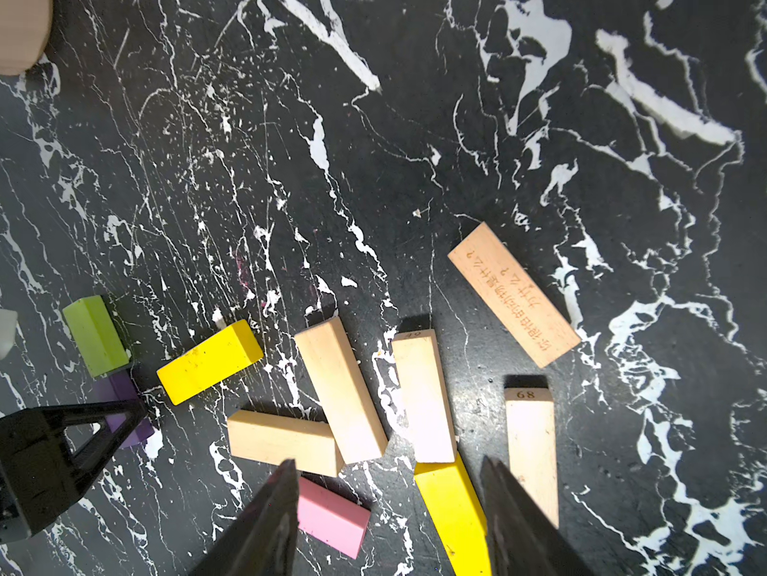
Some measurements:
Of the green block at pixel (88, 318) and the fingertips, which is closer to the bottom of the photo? The fingertips.
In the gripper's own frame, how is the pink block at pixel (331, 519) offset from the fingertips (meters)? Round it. 0.05 meters to the left, then 0.15 meters down, then 0.08 meters forward.
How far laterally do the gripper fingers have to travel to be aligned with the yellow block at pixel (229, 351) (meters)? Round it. 0.12 meters to the left.
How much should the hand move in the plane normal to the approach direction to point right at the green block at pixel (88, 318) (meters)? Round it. 0.25 meters to the left, then 0.05 meters down.
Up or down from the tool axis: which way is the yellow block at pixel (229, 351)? Down.
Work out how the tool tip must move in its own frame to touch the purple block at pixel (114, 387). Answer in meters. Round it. 0.24 meters to the left, then 0.10 meters down, then 0.15 meters forward.
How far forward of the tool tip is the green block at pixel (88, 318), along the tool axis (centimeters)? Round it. 16 centimeters.
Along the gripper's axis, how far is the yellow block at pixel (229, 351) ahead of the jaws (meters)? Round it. 0.12 meters.
